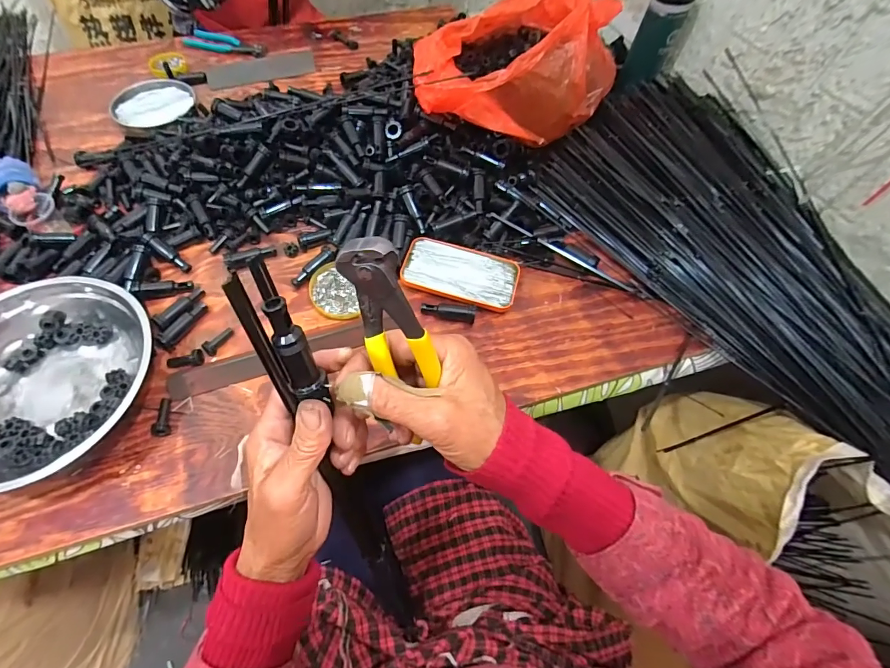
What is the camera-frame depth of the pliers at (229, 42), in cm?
84.2
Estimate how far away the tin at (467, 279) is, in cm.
55.1
